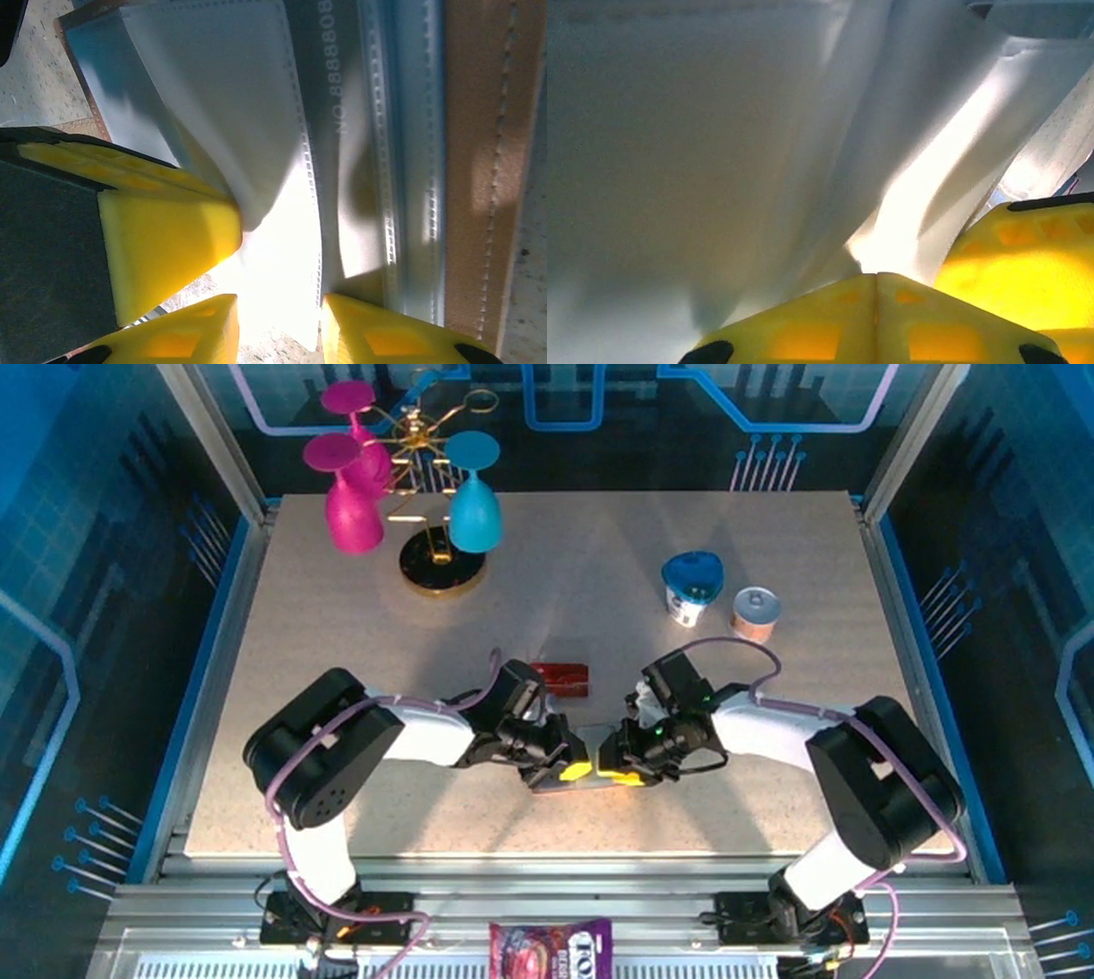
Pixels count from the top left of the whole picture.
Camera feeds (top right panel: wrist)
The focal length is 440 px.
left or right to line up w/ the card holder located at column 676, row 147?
Horizontally, the card holder located at column 676, row 147 is offset from the gripper to the left.

